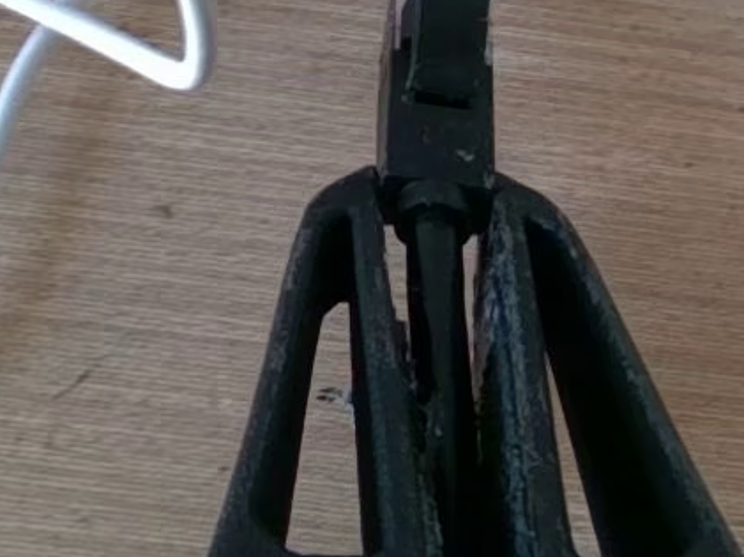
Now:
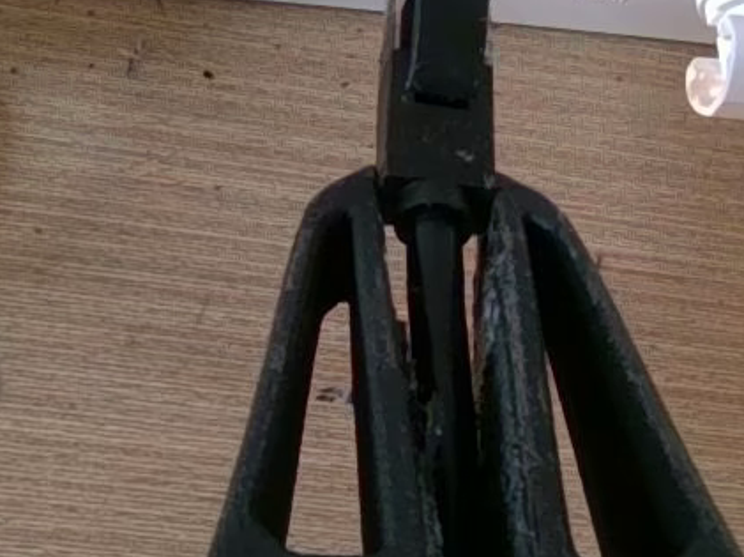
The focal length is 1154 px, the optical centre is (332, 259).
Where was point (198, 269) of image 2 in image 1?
[378, 1]
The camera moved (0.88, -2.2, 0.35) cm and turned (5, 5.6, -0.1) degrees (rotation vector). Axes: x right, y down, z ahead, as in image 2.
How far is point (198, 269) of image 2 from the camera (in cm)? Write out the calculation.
Same point in image 1: (378, 1)
Lens distortion: small
Corrected for the turn = (378, 1) rotated by (-5, -5.6, 0.1) degrees = (266, 105)
Parallax in y = 105 − 269 = -164 px
Pixels from centre = 105 − 259 = -154 px
Depth = (focal length × move down − pixels from centre × move ahead) ÷ parallax = (1154 × (-2.2) − (-154) × 0.35) ÷ (-164) = (-2538.8 − (-53.9)) ÷ (-164) = -2484.9 ÷ (-164) = 15.2 cm
